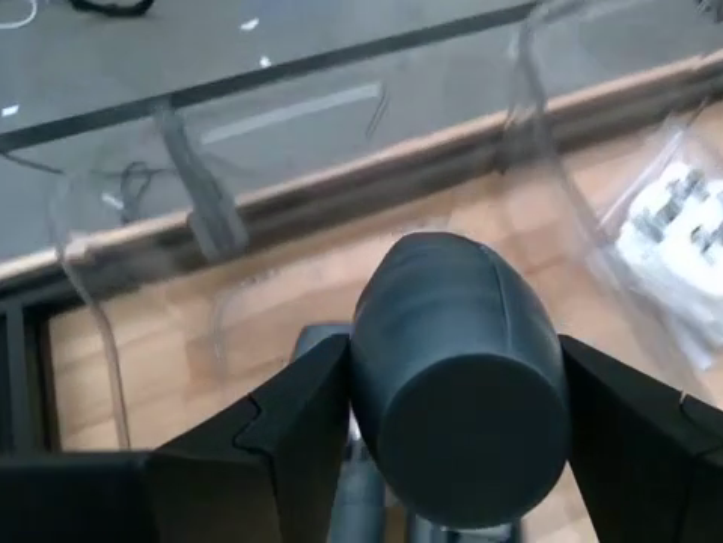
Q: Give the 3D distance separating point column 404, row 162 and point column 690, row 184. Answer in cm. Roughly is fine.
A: 15 cm
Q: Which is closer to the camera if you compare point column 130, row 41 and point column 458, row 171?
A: Point column 458, row 171
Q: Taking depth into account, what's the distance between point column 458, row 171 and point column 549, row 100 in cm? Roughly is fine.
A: 6 cm
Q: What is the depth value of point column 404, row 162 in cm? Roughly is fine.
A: 26 cm
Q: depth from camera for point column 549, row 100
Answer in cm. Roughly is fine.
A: 27 cm
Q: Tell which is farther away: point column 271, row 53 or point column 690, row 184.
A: Point column 271, row 53
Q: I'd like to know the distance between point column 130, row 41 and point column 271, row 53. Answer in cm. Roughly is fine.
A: 45 cm
